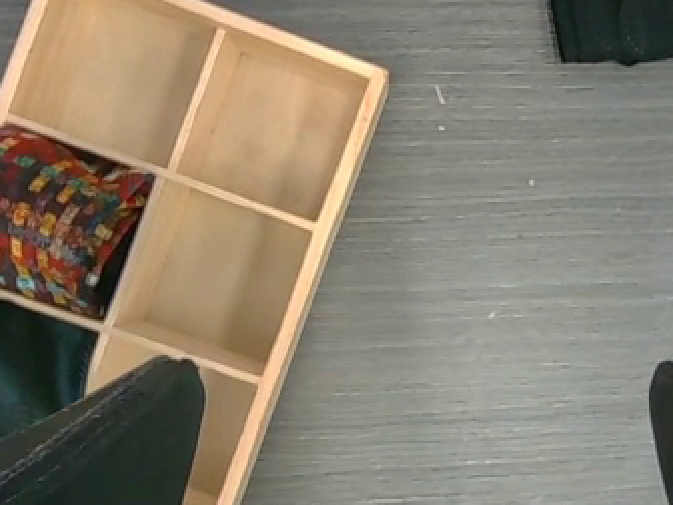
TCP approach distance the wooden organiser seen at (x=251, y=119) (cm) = 24
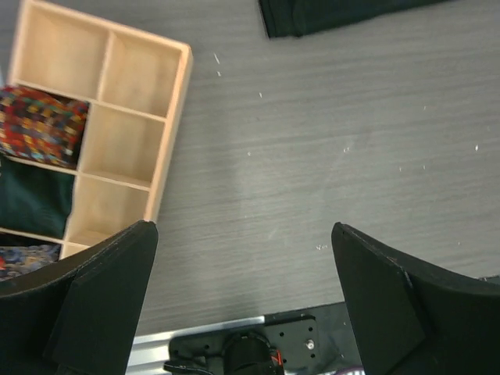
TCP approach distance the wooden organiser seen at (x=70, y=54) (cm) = 26
